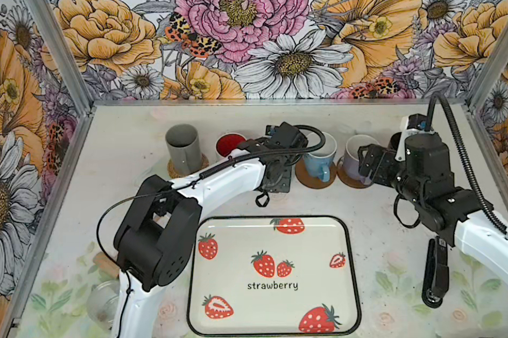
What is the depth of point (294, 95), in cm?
128.3
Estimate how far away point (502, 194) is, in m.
1.052
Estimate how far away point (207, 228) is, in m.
0.946
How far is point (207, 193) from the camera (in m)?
0.590
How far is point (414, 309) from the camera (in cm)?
85.3
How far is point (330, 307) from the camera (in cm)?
85.0
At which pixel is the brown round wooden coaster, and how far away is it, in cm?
(342, 175), 107.7 cm
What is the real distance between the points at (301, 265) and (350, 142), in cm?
32.4
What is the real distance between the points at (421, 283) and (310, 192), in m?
0.329
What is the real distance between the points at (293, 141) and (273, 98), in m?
0.509
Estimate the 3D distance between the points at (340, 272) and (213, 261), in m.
0.283
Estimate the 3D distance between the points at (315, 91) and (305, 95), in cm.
3.5
